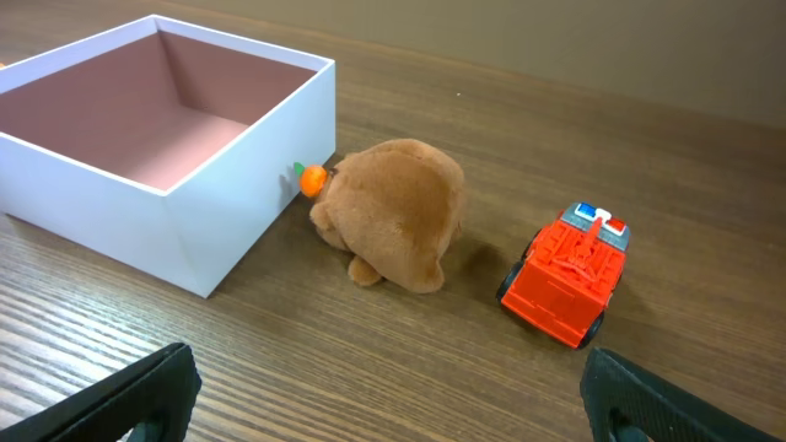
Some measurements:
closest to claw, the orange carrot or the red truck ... red truck
